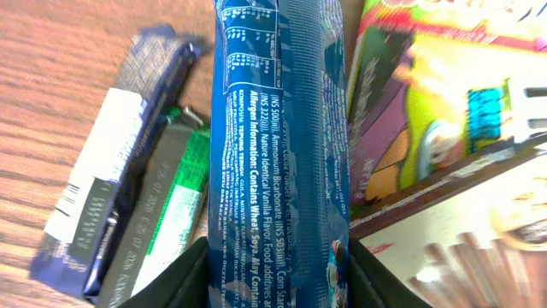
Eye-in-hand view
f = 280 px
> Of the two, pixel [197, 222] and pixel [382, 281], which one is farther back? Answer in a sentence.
Pixel [197, 222] is farther.
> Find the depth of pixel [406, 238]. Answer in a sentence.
Its depth is about 92 mm.
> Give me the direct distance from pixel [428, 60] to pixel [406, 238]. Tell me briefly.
Looks like 84 mm.
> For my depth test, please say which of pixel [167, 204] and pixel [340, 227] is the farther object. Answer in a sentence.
That's pixel [167, 204].
